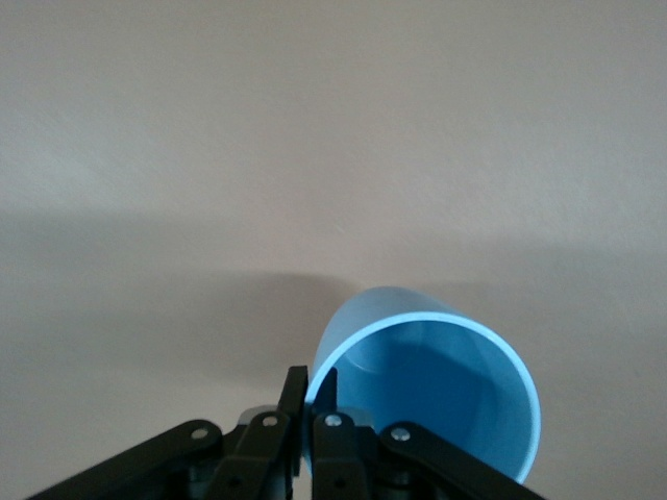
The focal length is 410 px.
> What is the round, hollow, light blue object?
A blue cup
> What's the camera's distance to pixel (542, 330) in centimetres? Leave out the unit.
29.5
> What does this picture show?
A black gripper has one finger inside a light blue cup and the other outside it, above a plain greyish surface.
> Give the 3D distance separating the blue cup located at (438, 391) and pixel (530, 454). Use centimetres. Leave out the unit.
6.6
